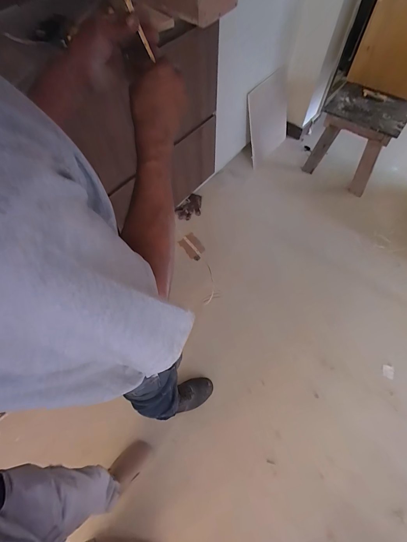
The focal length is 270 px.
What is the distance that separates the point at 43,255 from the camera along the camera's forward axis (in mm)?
106

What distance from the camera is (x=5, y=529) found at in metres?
0.387

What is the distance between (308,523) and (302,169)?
174.7 centimetres

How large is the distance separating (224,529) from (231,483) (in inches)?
5.64

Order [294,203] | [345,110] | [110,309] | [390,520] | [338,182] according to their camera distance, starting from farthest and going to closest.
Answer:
[294,203] > [338,182] > [345,110] > [390,520] > [110,309]

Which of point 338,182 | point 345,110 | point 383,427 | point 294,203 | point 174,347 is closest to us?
point 174,347

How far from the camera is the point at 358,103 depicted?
1.334 meters

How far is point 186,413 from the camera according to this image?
124.4 centimetres

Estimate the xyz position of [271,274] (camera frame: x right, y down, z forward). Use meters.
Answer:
(0.329, 0.018, 1.325)

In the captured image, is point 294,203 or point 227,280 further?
point 294,203

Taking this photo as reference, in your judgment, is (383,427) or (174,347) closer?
(174,347)

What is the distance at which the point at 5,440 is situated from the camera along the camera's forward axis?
101.6 cm

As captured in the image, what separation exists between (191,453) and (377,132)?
169.1 cm

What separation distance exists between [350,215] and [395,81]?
2.357 ft

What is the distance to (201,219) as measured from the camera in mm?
1597

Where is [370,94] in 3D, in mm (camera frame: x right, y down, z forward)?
(815, -859, 1333)

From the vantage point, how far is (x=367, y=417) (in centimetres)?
117.1

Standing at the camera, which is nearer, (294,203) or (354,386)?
(354,386)

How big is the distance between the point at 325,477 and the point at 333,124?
163.7 centimetres

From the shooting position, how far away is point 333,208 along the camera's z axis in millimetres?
1739

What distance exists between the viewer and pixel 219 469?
1.141 meters

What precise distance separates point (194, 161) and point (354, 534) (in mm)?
1678

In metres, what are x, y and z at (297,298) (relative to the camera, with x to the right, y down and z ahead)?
(0.453, 0.135, 1.322)
